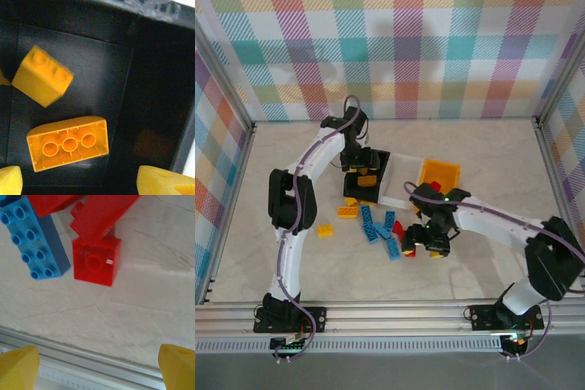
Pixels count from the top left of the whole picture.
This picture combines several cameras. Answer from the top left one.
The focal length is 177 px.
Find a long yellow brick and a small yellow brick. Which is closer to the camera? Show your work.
Long yellow brick: pixel (67, 144), depth ≈ 14.5 cm
Small yellow brick: pixel (42, 76), depth ≈ 12.0 cm
Comparison: 12.0 < 14.5
Answer: small yellow brick
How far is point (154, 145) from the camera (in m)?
0.119
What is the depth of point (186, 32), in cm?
8.7
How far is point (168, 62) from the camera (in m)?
0.114
